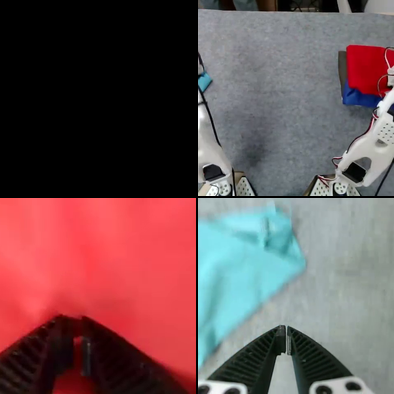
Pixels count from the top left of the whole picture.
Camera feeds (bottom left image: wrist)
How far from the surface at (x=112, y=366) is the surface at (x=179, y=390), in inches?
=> 0.8 in
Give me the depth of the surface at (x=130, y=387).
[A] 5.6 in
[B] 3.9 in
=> [B] 3.9 in
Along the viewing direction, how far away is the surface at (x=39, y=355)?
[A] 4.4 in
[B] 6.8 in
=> [A] 4.4 in
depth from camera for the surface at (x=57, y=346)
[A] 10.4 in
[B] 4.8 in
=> [B] 4.8 in
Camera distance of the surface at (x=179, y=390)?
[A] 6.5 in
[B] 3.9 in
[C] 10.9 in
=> [B] 3.9 in
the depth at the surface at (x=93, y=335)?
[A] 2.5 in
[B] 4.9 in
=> [B] 4.9 in
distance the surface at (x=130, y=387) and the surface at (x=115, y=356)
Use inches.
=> 0.6 in
